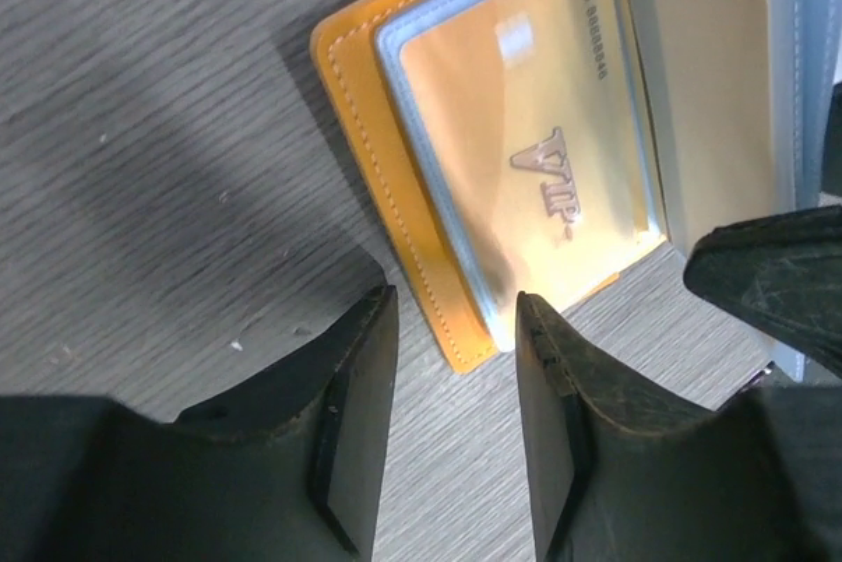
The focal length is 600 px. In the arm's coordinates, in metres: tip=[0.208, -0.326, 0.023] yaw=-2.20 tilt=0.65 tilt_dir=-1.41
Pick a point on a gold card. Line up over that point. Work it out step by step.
Gold card: pixel (542, 127)
Where the gripper would land: (448, 300)
Gap right in the image ≈ 0.021 m
Gap up in the image ≈ 0.043 m
Image right, in the arm's axes = (cos(yaw), sin(yaw)) = (cos(-2.20), sin(-2.20)) = (-0.589, -0.808)
Image up, in the arm's axes = (-sin(yaw), cos(yaw)) = (0.808, -0.589)
Move = gap right * image right + gap up * image up = 0.021 * (-0.589, -0.808) + 0.043 * (0.808, -0.589) = (0.022, -0.042) m
Goal = tip + move = (0.208, -0.326) + (0.022, -0.042) = (0.230, -0.368) m
Length of the move = sqrt(0.022^2 + (-0.042)^2) = 0.047 m
Lined up to begin with (within 0.02 m)? 0.047 >= 0.02, so no
